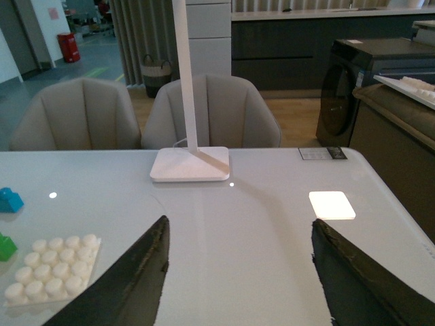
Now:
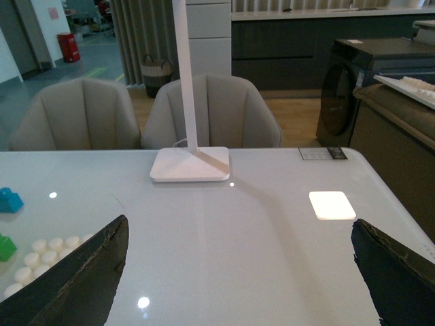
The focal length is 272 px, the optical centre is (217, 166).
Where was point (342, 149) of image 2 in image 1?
[341, 149]
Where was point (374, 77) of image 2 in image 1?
[374, 77]
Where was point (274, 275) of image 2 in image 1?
[274, 274]
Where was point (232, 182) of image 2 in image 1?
[232, 182]
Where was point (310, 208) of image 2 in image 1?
[310, 208]
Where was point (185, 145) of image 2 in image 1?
[185, 145]
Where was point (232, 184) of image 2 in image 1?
[232, 184]
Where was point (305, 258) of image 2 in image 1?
[305, 258]
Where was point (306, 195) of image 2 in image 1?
[306, 195]
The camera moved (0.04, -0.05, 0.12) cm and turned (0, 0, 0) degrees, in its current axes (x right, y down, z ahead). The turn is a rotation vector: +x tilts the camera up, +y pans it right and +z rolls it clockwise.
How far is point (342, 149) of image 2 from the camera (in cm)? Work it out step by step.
Same point in image 1: (341, 149)
Lens distortion: small
Without the rotation = (341, 149) rotated by (0, 0, 0) degrees = (341, 149)
Disparity in x = 341 − 342 = -1 px, too small to triangulate
Estimated depth ≈ 86.2 cm
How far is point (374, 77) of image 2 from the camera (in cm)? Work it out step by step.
Same point in image 1: (374, 77)
Lens distortion: small
Without the rotation = (374, 77) rotated by (0, 0, 0) degrees = (374, 77)
Disparity in x = 374 − 374 = 0 px, too small to triangulate
Estimated depth ≈ 161.4 cm
